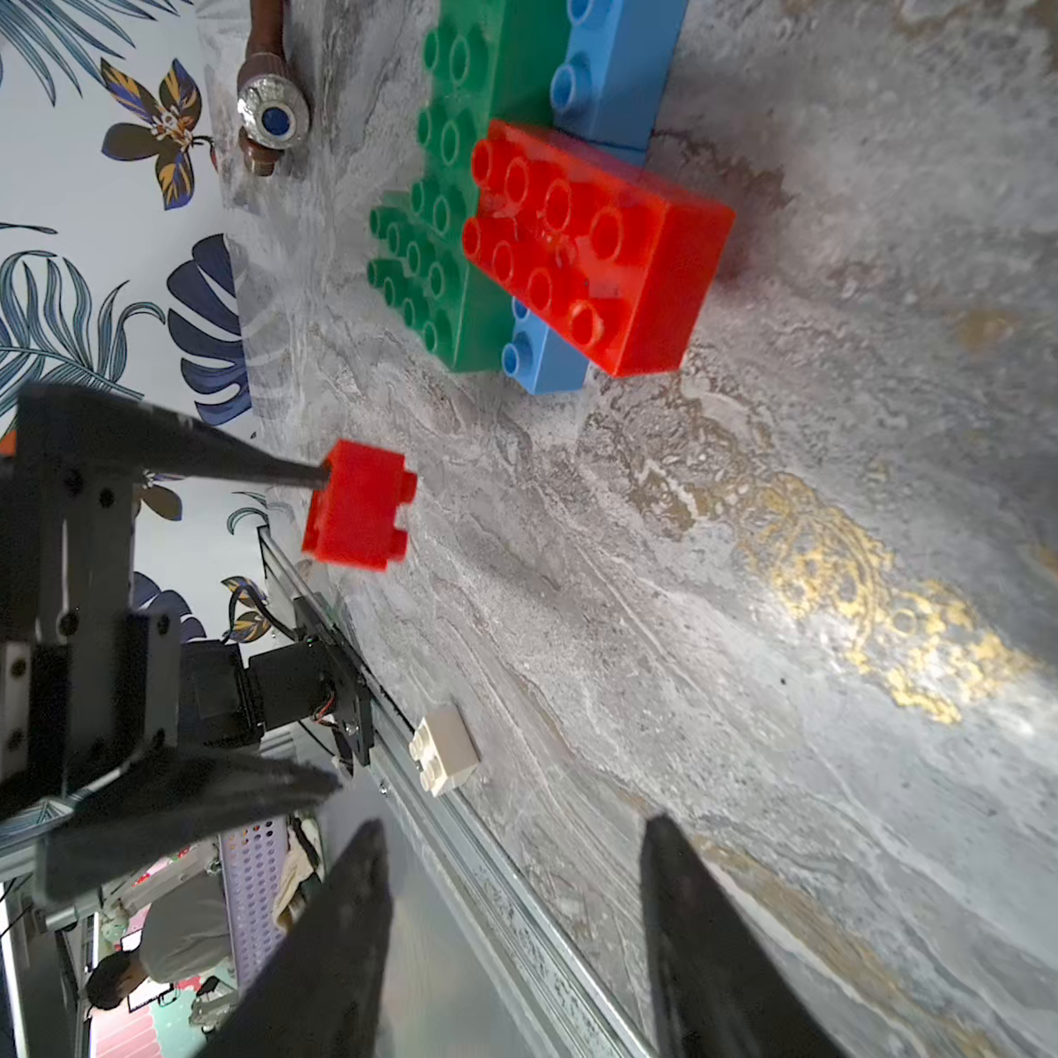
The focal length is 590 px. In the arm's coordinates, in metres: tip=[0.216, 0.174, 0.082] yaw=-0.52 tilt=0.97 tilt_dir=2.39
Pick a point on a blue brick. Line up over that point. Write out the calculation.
Blue brick: pixel (608, 82)
Going straight down, the gripper lands at: (806, 693)
Error right in the picture ≈ -0.053 m
Error up in the picture ≈ 0.126 m
Picture right, in the arm's axes = (cos(yaw), sin(yaw)) = (cos(-0.52), sin(-0.52)) = (0.868, -0.497)
Picture up, in the arm's axes = (-sin(yaw), cos(yaw)) = (0.497, 0.868)
Move = error right × picture right + error up × picture up = -0.053 × (0.868, -0.497) + 0.126 × (0.497, 0.868) = (0.017, 0.136) m
Target = tip + move = (0.216, 0.174) + (0.017, 0.136) = (0.233, 0.310) m
Length of the move = √(0.017² + 0.136²) = 0.137 m
Already lined up (within 0.02 m)? 0.137 ≥ 0.02, so no
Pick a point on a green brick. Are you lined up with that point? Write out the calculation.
Green brick: pixel (450, 302)
Going straight down, the gripper lands at: (806, 693)
Error right in the picture ≈ -0.098 m
Error up in the picture ≈ 0.083 m
Picture right, in the arm's axes = (cos(yaw), sin(yaw)) = (cos(-0.52), sin(-0.52)) = (0.868, -0.497)
Picture up, in the arm's axes = (-sin(yaw), cos(yaw)) = (0.497, 0.868)
Move = error right × picture right + error up × picture up = -0.098 × (0.868, -0.497) + 0.083 × (0.497, 0.868) = (-0.044, 0.121) m
Target = tip + move = (0.216, 0.174) + (-0.044, 0.121) = (0.172, 0.295) m
Length of the move = √((-0.044)² + 0.121²) = 0.129 m
Lined up (within 0.02 m)? 0.129 ≥ 0.02, so no
